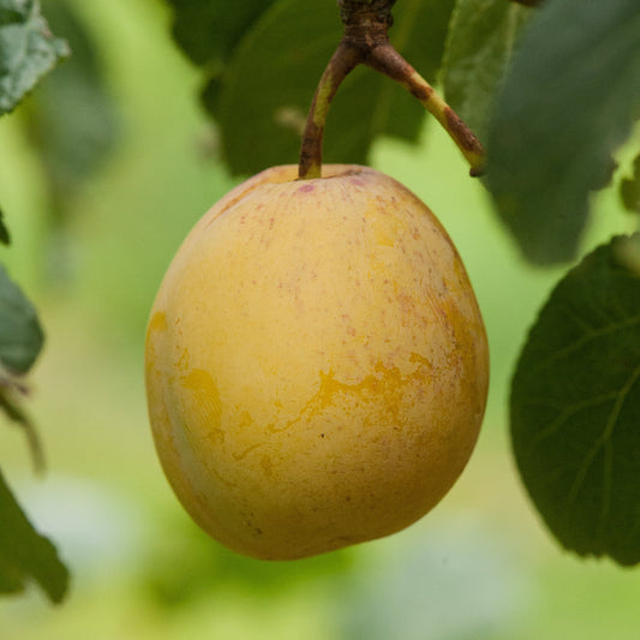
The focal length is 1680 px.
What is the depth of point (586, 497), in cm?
21.6
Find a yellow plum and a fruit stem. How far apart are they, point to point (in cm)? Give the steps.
Yellow plum: pixel (315, 363), depth ≈ 18.6 cm
Fruit stem: pixel (322, 108), depth ≈ 20.4 cm
Gap across the image ≈ 3.0 cm
Depth gap = 20.4 − 18.6 = 1.8 cm
Distance = √(gap across the image² + depth gap²) = √(3.0² + 1.8²) = 3.5 cm
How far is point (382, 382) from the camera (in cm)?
18.7
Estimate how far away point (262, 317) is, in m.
0.188
